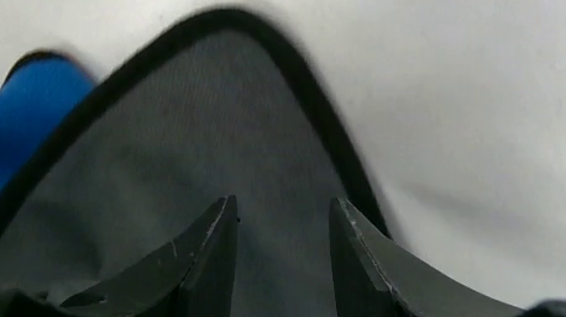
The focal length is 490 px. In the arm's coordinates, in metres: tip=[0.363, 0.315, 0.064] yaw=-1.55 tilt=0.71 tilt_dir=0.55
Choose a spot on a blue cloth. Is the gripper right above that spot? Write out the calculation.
Blue cloth: at (9, 127)
Spot straight below the gripper: (330, 167)
Gap right in the picture ≈ -0.144 m
Gap up in the picture ≈ 0.009 m
Picture right, in the arm's axes = (cos(yaw), sin(yaw)) = (cos(-1.55), sin(-1.55)) = (0.021, -1.000)
Picture up, in the arm's axes = (-sin(yaw), cos(yaw)) = (1.000, 0.021)
Move = gap right · picture right + gap up · picture up = -0.144 · (0.021, -1.000) + 0.009 · (1.000, 0.021) = (0.006, 0.144) m
New position = tip + move = (0.363, 0.315) + (0.006, 0.144) = (0.369, 0.459) m
Distance to move = √(0.006² + 0.144²) = 0.144 m
Lined up (within 0.02 m)? 0.144 ≥ 0.02, so no
